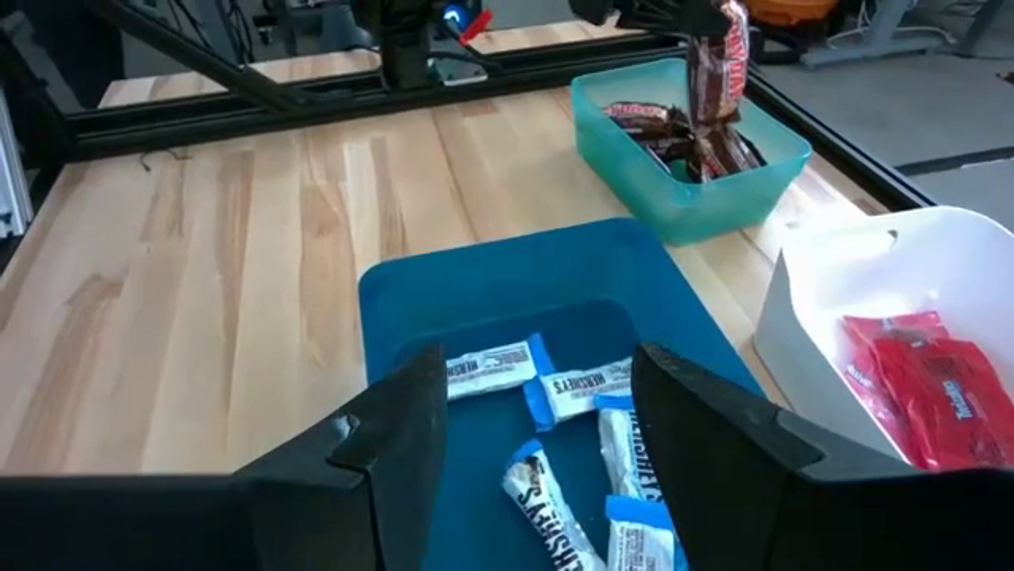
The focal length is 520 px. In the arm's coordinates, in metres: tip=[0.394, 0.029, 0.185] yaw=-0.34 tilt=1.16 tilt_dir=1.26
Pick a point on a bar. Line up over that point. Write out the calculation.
Bar: at (716, 72)
Where the gripper would land: below the picture
Error right in the picture: about 0.140 m
Error up in the picture: about 0.317 m
Picture right, in the arm's axes = (cos(yaw), sin(yaw)) = (cos(-0.34), sin(-0.34)) = (0.943, -0.333)
Picture up, in the arm's axes = (-sin(yaw), cos(yaw)) = (0.333, 0.943)
Move = error right * picture right + error up * picture up = 0.140 * (0.943, -0.333) + 0.317 * (0.333, 0.943) = (0.238, 0.252) m
New position = tip + move = (0.394, 0.029) + (0.238, 0.252) = (0.632, 0.281) m
Distance to move = sqrt(0.238^2 + 0.252^2) = 0.347 m
Lined up before moving (within 0.02 m)? 0.347 >= 0.02, so no
